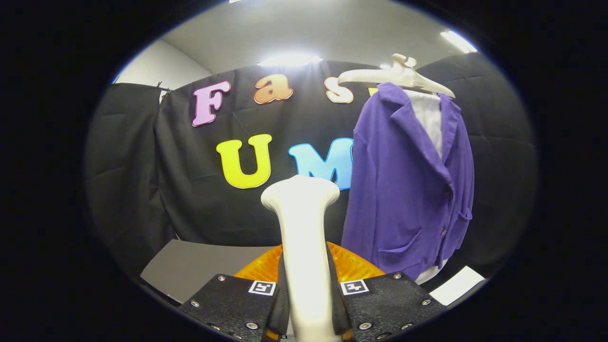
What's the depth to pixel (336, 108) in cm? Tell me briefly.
Pixel (336, 108) sits 81.3 cm from the camera.
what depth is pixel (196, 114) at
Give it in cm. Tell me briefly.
The depth of pixel (196, 114) is 68.4 cm.
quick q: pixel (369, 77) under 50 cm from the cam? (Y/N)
Y.
